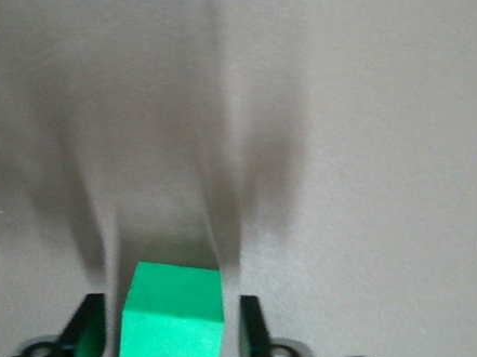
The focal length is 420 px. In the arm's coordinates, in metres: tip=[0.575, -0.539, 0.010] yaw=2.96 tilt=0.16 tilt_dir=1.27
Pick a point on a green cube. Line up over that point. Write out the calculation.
Green cube: at (171, 336)
Spot straight below the gripper: (171, 335)
Offset right in the picture ≈ 0.003 m
Offset up in the picture ≈ 0.020 m
Picture right, in the arm's axes = (cos(yaw), sin(yaw)) = (cos(2.96), sin(2.96)) = (-0.984, 0.181)
Picture up, in the arm's axes = (-sin(yaw), cos(yaw)) = (-0.181, -0.984)
Move = offset right · picture right + offset up · picture up = 0.003 · (-0.984, 0.181) + 0.020 · (-0.181, -0.984) = (-0.007, -0.019) m
Target = tip + move = (0.575, -0.539) + (-0.007, -0.019) = (0.568, -0.558) m
Distance to move = √((-0.007)² + (-0.019)²) = 0.02025 m
Lined up before the move (within 0.02 m)? 0.02025 ≥ 0.02, so no
